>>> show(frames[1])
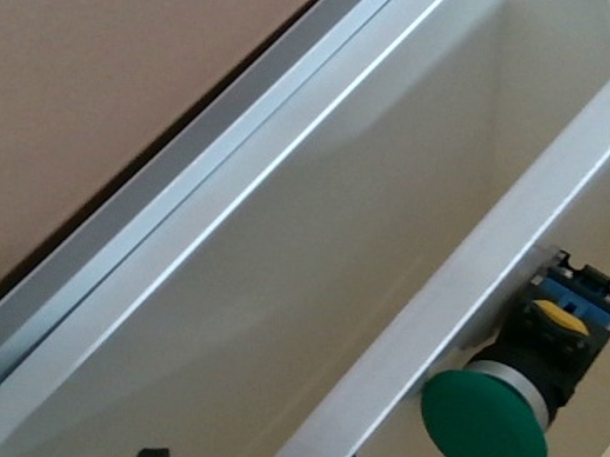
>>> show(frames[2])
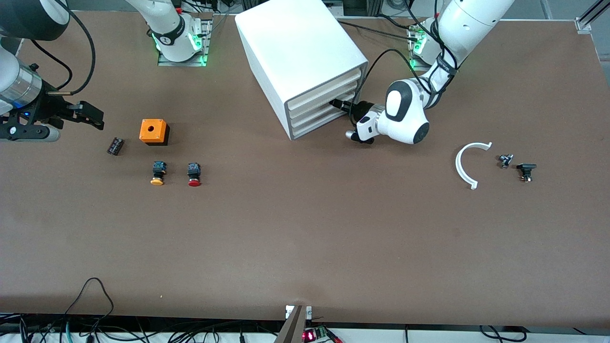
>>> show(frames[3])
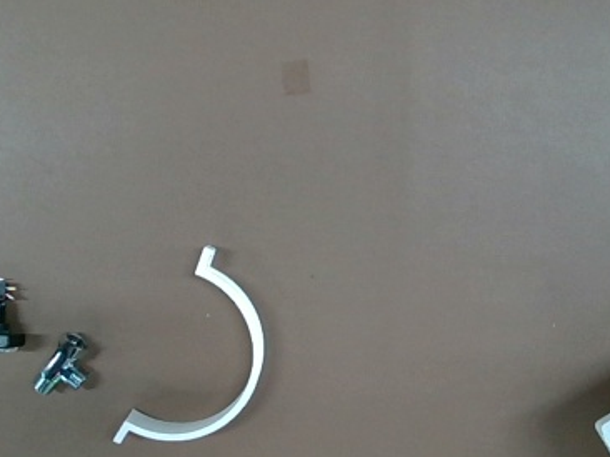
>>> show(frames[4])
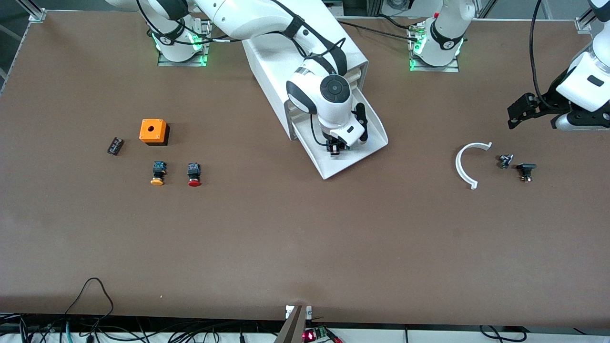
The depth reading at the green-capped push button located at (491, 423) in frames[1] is 0.197 m.
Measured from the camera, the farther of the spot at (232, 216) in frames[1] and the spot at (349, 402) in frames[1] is the spot at (232, 216) in frames[1].
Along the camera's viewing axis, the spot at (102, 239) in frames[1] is 0.157 m out.
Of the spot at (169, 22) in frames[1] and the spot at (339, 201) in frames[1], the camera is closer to the spot at (169, 22) in frames[1].
